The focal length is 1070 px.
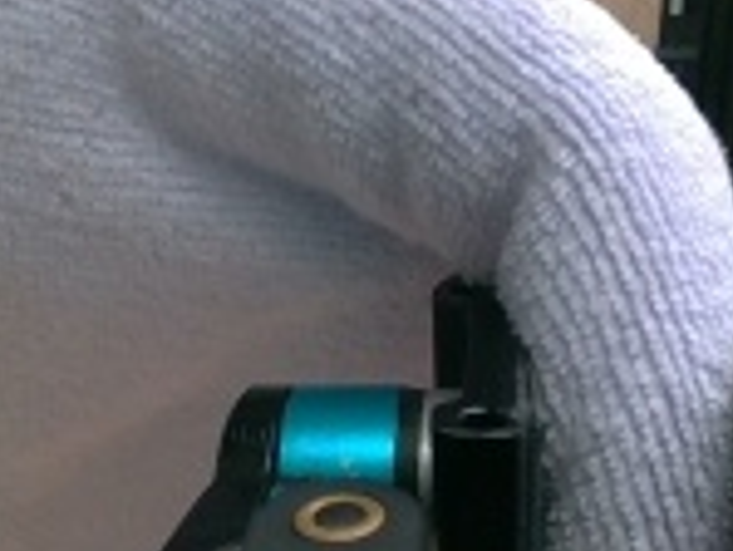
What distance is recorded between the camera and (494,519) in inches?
3.01

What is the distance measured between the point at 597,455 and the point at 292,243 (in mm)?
38

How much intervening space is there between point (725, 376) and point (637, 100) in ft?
0.08

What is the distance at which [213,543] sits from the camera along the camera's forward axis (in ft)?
0.25

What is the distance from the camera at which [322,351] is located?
111 millimetres

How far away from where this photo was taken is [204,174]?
10.3 cm

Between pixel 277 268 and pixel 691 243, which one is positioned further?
pixel 277 268

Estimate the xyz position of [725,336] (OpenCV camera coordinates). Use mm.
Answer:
(29, 5, 84)

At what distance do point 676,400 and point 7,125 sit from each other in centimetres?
6.6

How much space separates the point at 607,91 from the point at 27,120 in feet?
0.18

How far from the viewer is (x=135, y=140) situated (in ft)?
0.34

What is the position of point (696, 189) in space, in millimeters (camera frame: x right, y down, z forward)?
(27, -7, 86)

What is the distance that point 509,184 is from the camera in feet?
0.29

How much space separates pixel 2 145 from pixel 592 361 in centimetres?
5.9

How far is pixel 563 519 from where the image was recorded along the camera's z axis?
0.269ft

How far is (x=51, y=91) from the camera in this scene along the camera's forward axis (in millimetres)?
103

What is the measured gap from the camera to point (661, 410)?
0.08m

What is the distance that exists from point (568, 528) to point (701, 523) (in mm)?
10

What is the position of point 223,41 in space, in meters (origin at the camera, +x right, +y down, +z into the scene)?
(-0.012, -0.020, 0.095)
